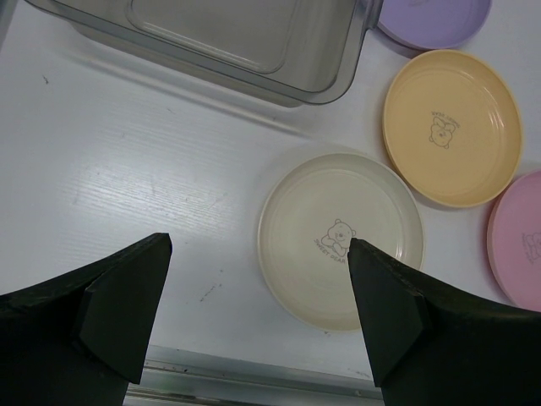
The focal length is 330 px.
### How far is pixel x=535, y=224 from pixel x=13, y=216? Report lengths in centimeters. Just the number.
62.0

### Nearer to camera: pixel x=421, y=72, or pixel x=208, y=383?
pixel x=208, y=383

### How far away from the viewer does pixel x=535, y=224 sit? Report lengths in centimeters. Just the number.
44.3

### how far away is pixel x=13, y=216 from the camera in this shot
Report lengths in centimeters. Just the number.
31.9

